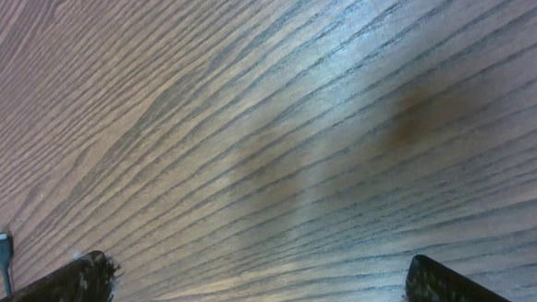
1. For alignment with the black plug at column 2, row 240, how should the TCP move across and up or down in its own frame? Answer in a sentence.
To line the gripper up with the black plug at column 2, row 240 in its own frame, it should move 24.2 centimetres to the left and 11.1 centimetres down.
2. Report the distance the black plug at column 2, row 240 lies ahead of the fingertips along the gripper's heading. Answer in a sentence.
The forward distance from the fingertips along the gripper's pointing direction to the black plug at column 2, row 240 is 14.5 centimetres.
